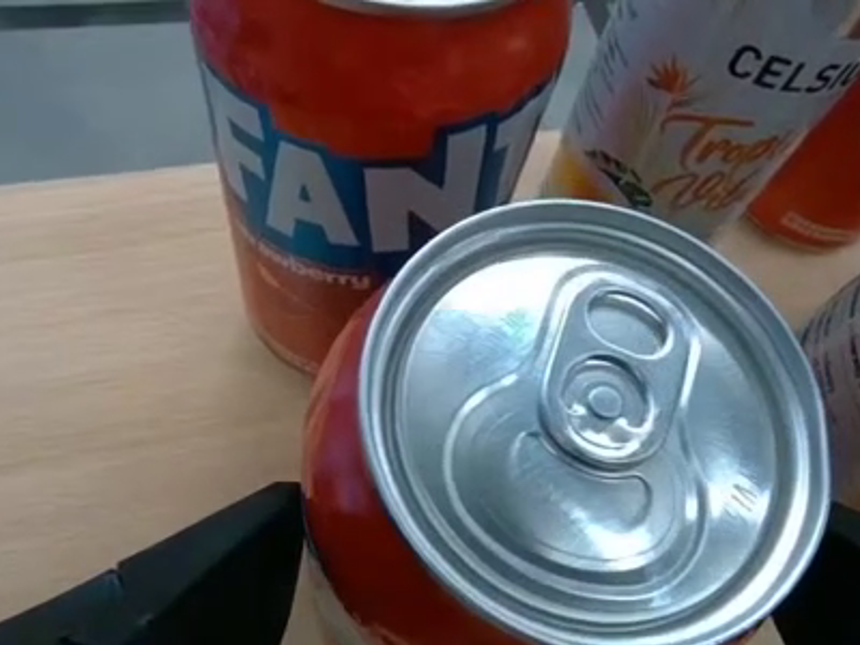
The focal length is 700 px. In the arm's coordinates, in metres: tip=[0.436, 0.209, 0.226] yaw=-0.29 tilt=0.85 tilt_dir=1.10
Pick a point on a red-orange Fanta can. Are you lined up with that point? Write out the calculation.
Red-orange Fanta can: at (562, 465)
Spot straight below the gripper: (533, 514)
Error right in the picture ≈ -0.007 m (as if seen from straight overhead; perspective puts the point's pixel right of the landing spot)
Error up in the picture ≈ -0.006 m (as if seen from straight overhead; perspective puts the point's pixel above the landing spot)
Picture right, in the arm's axes = (cos(yaw), sin(yaw)) = (cos(-0.29), sin(-0.29)) = (0.958, -0.286)
Picture up, in the arm's axes = (-sin(yaw), cos(yaw)) = (0.286, 0.958)
Move = error right × picture right + error up × picture up = -0.007 × (0.958, -0.286) + (-0.006) × (0.286, 0.958) = (-0.008, -0.004) m
Target = tip + move = (0.436, 0.209) + (-0.008, -0.004) = (0.428, 0.205) m
Distance to move = √((-0.008)² + (-0.004)²) = 0.009 m
Lined up (within 0.02 m)? 0.009 < 0.02, so yes
